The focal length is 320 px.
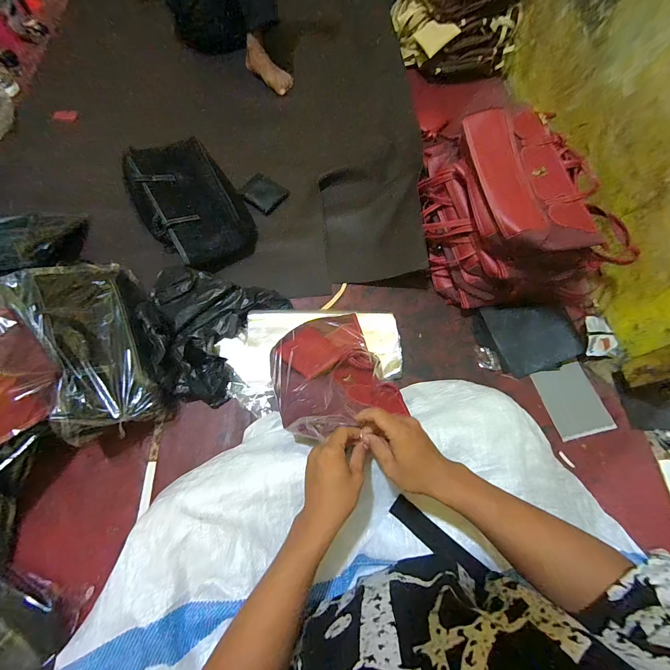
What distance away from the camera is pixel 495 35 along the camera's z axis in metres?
1.213

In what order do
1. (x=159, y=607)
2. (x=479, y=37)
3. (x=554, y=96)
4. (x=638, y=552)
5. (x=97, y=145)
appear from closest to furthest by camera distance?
(x=159, y=607)
(x=638, y=552)
(x=554, y=96)
(x=479, y=37)
(x=97, y=145)

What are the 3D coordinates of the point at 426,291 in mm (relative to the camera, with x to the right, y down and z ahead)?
(242, -115, 847)

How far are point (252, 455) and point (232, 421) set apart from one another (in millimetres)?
225

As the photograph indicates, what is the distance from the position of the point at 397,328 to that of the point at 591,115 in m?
0.784

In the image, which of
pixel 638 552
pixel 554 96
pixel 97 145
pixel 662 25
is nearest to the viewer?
pixel 638 552

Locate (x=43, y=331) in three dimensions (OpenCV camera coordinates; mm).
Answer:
(-561, -7, 618)

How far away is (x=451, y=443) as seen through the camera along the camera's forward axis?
506 millimetres

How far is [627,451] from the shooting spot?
704mm

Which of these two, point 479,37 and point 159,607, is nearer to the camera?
point 159,607

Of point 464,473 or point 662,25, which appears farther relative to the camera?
point 662,25

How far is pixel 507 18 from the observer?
3.907 ft

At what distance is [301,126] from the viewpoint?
1.113 metres

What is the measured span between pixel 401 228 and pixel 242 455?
686 mm

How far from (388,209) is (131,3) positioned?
1802 millimetres

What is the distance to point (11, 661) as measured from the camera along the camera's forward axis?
1.809 ft

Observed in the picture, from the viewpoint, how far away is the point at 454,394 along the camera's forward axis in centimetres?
57.1

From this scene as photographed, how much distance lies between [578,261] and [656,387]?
0.355 m

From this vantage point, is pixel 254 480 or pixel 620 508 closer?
pixel 254 480

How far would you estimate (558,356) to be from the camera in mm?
773

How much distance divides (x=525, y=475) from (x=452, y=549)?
0.158m

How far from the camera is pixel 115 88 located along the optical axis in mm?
1501

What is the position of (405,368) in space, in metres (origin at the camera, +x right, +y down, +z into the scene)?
(0.170, 0.082, 0.780)
